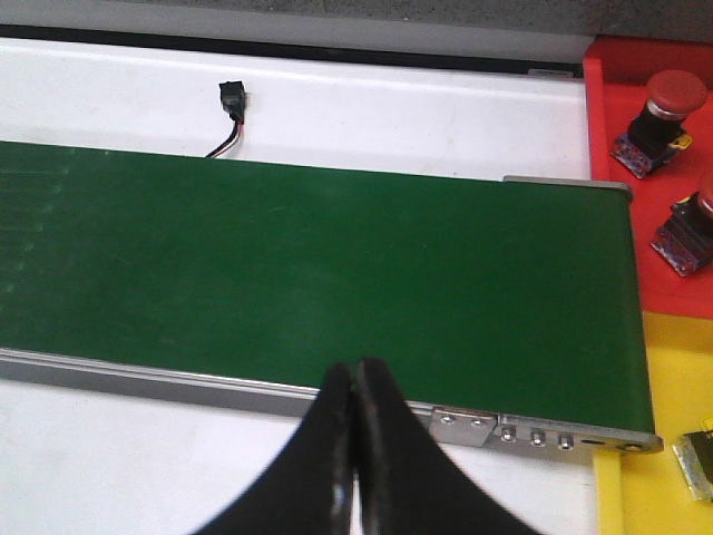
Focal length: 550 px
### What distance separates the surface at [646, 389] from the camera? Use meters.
0.284

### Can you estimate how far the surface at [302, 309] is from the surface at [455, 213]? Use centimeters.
11.2

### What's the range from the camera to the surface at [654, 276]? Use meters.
0.383

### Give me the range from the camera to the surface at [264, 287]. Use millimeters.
324

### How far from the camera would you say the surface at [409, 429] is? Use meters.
0.085

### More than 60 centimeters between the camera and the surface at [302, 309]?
no

